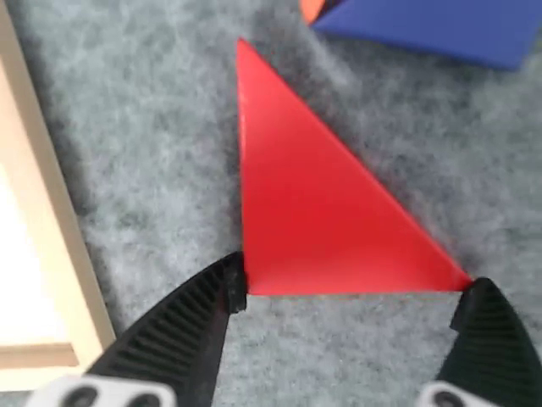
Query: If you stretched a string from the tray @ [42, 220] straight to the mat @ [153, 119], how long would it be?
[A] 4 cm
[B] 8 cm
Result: [A]
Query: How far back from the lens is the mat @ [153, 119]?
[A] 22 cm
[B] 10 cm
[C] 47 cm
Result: [B]
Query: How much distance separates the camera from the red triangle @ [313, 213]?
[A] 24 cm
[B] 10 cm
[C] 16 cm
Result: [B]
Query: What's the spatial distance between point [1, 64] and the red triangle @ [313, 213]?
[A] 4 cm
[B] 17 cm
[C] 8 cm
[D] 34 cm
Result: [C]
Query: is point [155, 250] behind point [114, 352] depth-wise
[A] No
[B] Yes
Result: [B]
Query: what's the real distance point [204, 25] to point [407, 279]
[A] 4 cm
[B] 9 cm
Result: [B]
